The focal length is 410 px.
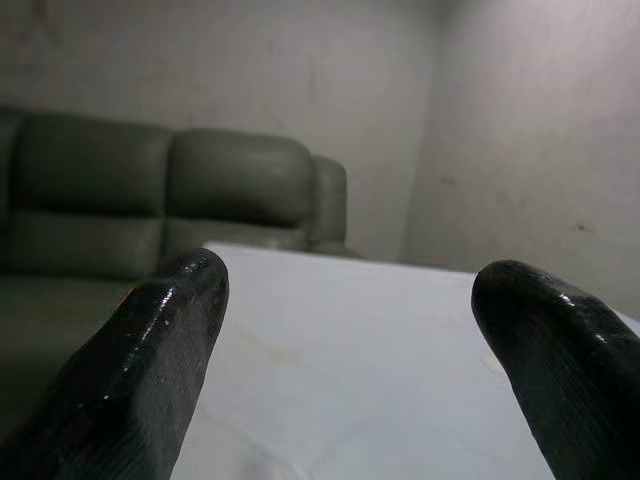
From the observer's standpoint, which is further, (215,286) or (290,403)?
(290,403)

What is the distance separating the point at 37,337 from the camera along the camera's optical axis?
0.881 metres

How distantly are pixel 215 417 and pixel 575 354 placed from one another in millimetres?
312

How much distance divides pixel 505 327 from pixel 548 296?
0.050 ft

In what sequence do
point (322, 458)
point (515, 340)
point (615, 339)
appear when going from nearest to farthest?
point (615, 339) < point (515, 340) < point (322, 458)

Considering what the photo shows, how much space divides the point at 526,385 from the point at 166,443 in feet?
0.227

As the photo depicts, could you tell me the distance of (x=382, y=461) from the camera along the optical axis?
0.303 metres

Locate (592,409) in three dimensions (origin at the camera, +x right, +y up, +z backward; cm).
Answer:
(4.2, -2.7, -6.3)

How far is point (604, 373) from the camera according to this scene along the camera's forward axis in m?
0.061

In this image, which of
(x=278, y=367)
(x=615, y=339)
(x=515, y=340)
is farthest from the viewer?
(x=278, y=367)

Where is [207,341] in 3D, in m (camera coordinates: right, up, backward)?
(-0.025, -0.022, -0.087)

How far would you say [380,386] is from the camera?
400 millimetres

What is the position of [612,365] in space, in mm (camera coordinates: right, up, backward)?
(43, -19, -61)

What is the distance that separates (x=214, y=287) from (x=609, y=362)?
7.4cm

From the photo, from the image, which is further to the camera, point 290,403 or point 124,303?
point 290,403

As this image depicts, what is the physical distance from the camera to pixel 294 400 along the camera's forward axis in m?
0.359

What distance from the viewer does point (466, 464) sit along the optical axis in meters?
0.311

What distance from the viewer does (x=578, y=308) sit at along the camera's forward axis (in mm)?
71

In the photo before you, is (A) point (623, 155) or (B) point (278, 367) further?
(A) point (623, 155)

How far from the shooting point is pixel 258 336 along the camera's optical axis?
459 mm

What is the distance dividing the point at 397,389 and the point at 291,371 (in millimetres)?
106

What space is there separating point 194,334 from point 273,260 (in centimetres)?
76.1

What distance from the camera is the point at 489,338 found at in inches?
3.81
